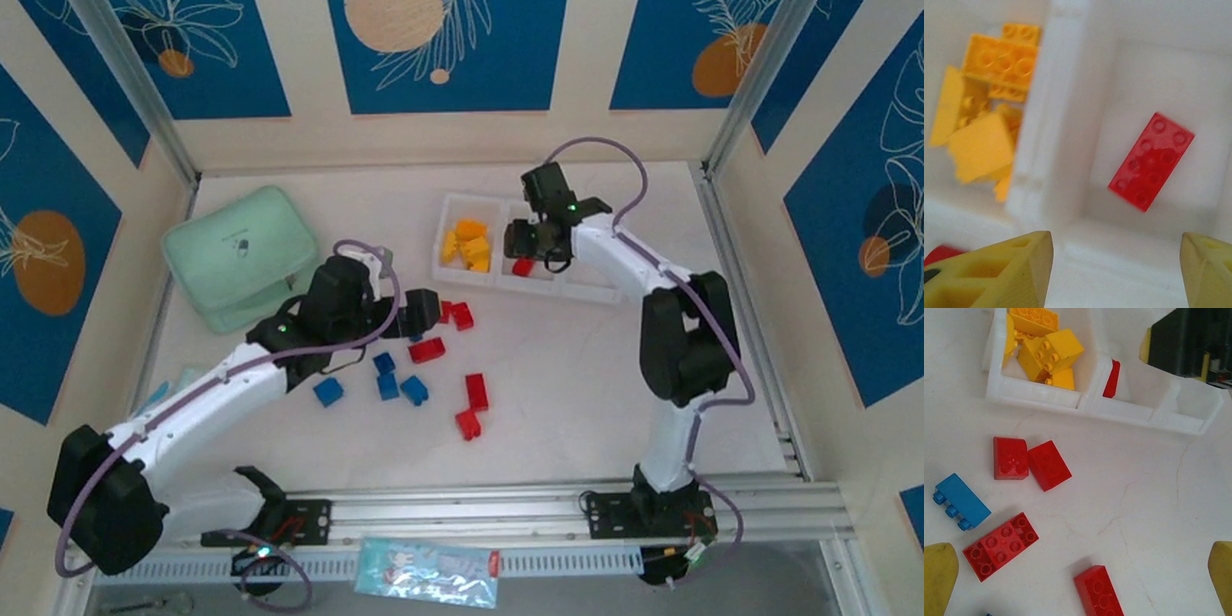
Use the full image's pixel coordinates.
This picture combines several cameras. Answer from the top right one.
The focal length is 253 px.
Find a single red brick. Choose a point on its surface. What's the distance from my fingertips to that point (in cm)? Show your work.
Where the fingertips would meet: at (1116, 244), depth ≈ 9.4 cm
Single red brick: at (1152, 162), depth ≈ 17.0 cm
Ahead = object depth - fingertip depth = 17.0 - 9.4 = 7.6 cm
Right of the fingertips ≈ 2.5 cm
Down from the fingertips ≈ -2.8 cm
Straight-line distance = √(ahead² + right² + down²) = √(7.6² + 2.5² + (-2.8)²) = 8.5 cm
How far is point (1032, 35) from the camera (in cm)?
20.3
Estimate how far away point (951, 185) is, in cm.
20.9
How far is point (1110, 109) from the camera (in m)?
0.197
